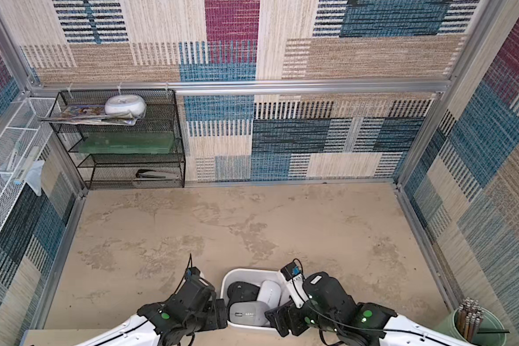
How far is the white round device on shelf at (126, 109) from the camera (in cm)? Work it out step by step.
Opposite edges: (105, 109), (146, 109)
Physical size ~ 10.7 cm
Size in pixels = 146 - 105 = 41 px
Focal length ~ 340 px
Distance from the camera = focal length * physical size / size in pixels = 340 * 10.7 / 41 = 88.7 cm
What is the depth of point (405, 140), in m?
1.141
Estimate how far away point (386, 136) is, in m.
1.126
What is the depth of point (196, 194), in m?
1.209
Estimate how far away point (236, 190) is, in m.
1.210
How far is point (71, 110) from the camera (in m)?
0.944
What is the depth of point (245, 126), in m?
1.096
